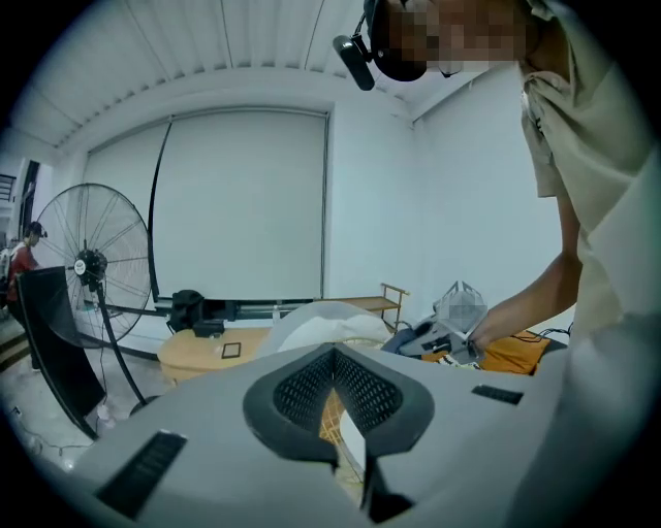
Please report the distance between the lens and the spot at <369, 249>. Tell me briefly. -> It's roughly 1.4 metres from the lens.
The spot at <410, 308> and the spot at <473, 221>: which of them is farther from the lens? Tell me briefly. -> The spot at <410, 308> is farther.
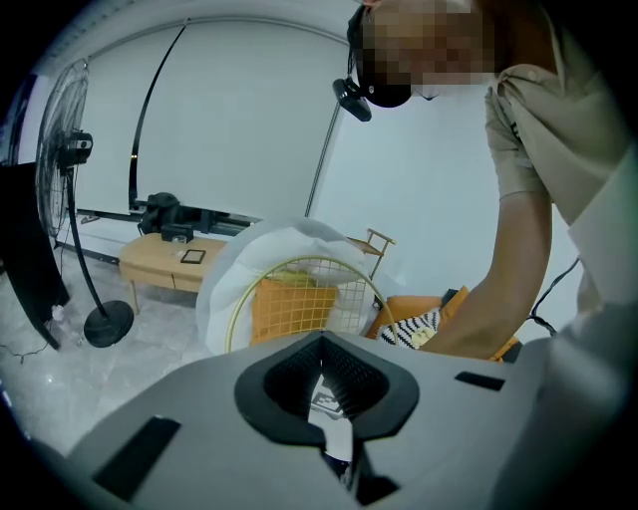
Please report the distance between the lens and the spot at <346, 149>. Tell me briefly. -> It's roughly 1.1 metres from the lens.
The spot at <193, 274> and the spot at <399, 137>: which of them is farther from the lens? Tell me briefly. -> The spot at <399, 137> is farther.
